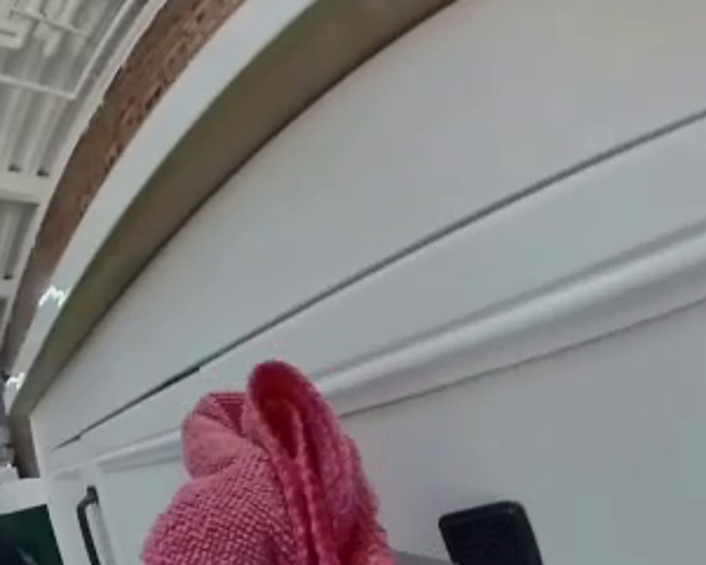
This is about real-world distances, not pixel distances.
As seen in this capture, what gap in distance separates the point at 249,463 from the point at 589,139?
0.460 feet

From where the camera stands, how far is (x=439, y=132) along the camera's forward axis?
13.7cm

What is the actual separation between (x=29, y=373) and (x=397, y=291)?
19.05 inches

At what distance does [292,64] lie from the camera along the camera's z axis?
152mm

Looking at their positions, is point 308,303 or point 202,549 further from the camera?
point 308,303

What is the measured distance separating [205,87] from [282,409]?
6.08 inches

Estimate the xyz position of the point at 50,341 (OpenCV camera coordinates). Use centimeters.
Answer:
(-31.1, 4.4, 28.9)

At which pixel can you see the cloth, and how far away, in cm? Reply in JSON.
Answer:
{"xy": [266, 531], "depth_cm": 6.0}

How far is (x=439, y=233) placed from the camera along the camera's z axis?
0.436 ft

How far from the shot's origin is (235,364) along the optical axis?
0.179 meters

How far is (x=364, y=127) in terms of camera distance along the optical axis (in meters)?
0.155

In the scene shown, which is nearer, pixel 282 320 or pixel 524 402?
pixel 524 402

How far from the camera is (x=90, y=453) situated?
0.300m

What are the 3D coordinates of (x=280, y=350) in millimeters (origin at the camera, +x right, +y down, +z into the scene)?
(-34, 31, 163)

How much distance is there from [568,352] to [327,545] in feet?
0.308

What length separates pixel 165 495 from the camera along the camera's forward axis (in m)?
0.215

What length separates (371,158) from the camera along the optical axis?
0.496 feet

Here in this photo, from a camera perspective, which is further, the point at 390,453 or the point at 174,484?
the point at 174,484
